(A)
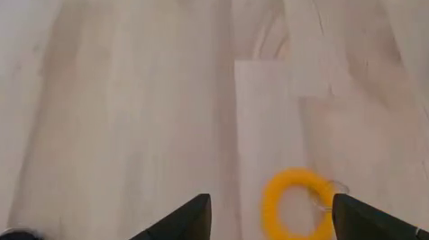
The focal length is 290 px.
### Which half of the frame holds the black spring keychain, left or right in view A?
left

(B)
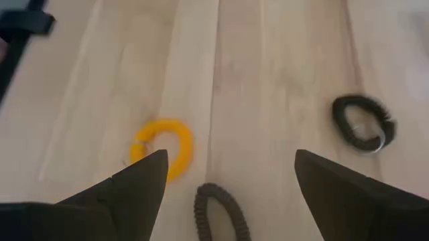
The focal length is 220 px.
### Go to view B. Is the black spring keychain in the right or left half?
right

